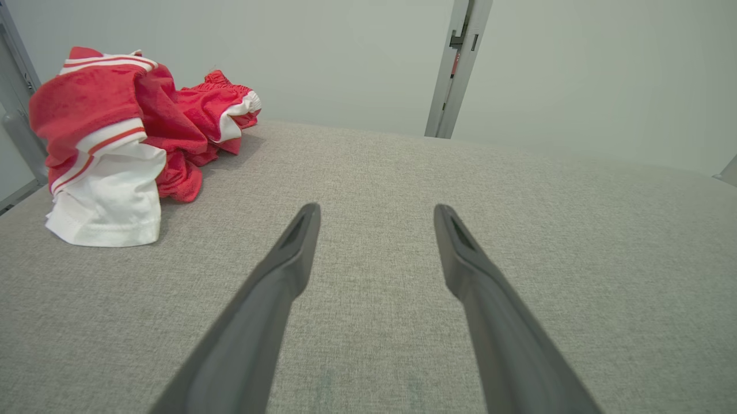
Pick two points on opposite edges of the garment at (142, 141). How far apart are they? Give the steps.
Physical size ≈ 15.0 cm
Endpoints: (135, 245), (148, 59)
Apparent size = sqrt((148 - 135)^2 + (245 - 59)^2) = 186 px
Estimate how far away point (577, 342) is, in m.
0.187
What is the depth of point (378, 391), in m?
0.156
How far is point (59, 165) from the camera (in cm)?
23.4
